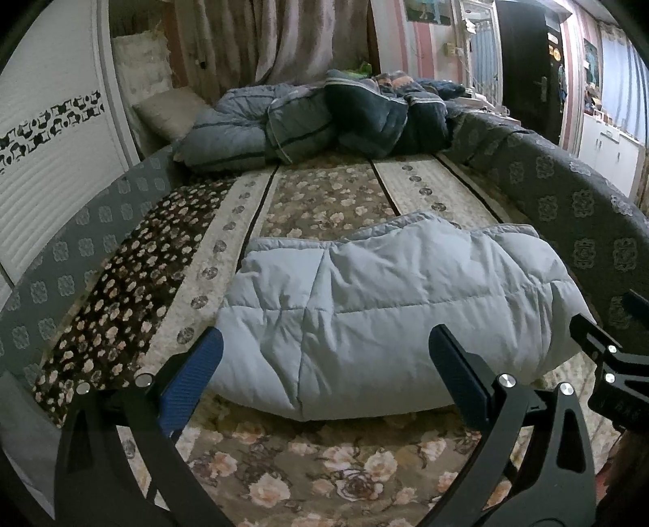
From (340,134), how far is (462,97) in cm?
94.4

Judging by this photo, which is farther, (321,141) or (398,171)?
(321,141)

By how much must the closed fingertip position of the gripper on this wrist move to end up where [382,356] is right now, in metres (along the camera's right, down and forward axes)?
(0.062, 0.067, 0.115)

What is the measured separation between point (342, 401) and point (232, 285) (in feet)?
0.716

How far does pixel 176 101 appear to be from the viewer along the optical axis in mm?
1361

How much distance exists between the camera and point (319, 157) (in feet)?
3.673

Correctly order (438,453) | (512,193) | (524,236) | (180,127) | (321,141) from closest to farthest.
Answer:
(438,453) < (524,236) < (512,193) < (321,141) < (180,127)

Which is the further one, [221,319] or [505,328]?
[221,319]

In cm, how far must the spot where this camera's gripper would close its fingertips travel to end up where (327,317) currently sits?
16.0

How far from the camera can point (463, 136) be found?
33.90 inches

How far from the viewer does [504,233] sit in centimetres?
35.4

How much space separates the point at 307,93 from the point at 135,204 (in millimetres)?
983

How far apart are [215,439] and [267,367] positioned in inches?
5.26

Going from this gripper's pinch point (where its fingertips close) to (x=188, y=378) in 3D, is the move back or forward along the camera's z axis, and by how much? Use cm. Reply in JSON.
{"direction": "back", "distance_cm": 5.3}

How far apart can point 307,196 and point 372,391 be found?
2.292ft

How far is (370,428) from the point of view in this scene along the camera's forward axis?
0.864 feet

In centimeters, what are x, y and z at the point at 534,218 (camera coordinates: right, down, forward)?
(60.6, -11.8, 52.6)

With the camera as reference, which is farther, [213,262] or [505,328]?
[213,262]

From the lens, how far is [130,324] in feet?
1.605

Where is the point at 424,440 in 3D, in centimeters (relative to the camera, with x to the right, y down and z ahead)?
(12.7, 23.0, 23.9)

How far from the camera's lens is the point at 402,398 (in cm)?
23.7

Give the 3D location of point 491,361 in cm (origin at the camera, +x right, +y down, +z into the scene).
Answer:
(19.6, 12.0, 22.7)

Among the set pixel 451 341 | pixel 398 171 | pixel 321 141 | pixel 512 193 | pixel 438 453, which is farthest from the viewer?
pixel 321 141

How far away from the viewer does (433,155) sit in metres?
1.003

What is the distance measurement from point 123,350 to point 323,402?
1.662 ft

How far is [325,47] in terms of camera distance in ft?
4.800

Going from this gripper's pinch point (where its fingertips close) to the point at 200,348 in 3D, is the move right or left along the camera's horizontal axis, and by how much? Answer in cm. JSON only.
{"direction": "left", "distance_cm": 5.1}
